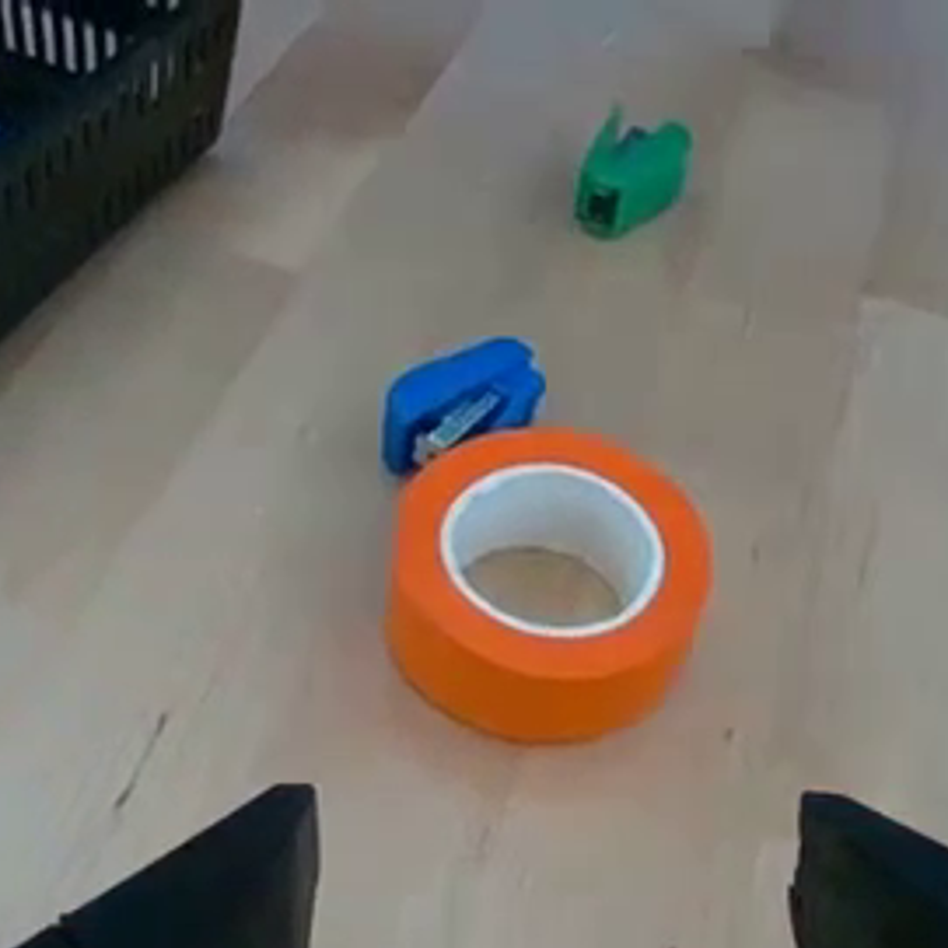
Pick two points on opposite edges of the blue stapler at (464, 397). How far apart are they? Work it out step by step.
Physical size ≈ 3.9 cm
Opposite edges: (381, 431), (536, 368)
Size in the image = √((536 - 381)² + (431 - 368)²) = 167 px
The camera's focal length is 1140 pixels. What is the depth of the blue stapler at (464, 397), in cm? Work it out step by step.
Depth = focal length · physical size / size in the image = 1140 · 3.9 / 167 = 26.6 cm
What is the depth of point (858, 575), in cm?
25.5
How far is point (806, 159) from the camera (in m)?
0.346
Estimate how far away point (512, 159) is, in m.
0.332
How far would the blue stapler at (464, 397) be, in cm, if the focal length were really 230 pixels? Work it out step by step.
Depth = focal length · physical size / size in the image = 230 · 3.9 / 167 = 5.4 cm
